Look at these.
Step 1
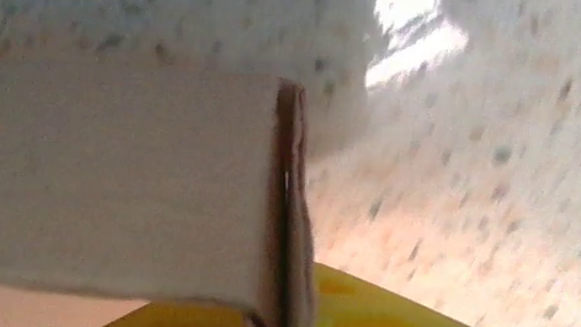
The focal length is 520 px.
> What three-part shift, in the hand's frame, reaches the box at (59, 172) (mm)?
left by 30 millimeters; up by 33 millimeters; back by 11 millimeters
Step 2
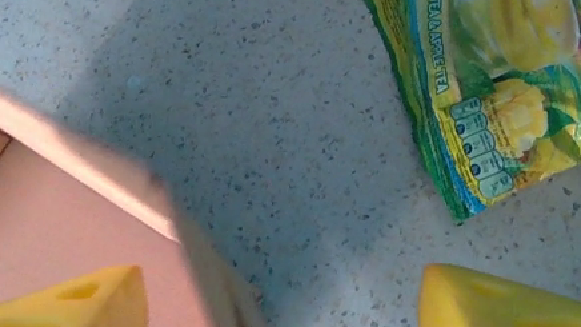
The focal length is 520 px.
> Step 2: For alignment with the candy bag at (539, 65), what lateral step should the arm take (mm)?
right by 98 millimeters
